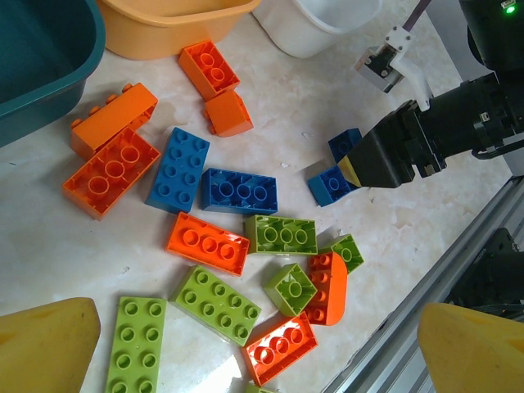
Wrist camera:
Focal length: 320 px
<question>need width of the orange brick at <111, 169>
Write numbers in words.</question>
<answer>three centimetres</answer>
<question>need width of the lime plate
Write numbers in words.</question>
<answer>three centimetres</answer>
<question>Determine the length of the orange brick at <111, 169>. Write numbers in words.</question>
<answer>seven centimetres</answer>
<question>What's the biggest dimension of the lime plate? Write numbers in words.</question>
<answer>seven centimetres</answer>
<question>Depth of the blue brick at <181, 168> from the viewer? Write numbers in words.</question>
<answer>twenty-five centimetres</answer>
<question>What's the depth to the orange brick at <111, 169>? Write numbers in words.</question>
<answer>twenty-three centimetres</answer>
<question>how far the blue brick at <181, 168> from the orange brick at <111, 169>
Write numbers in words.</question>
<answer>five centimetres</answer>
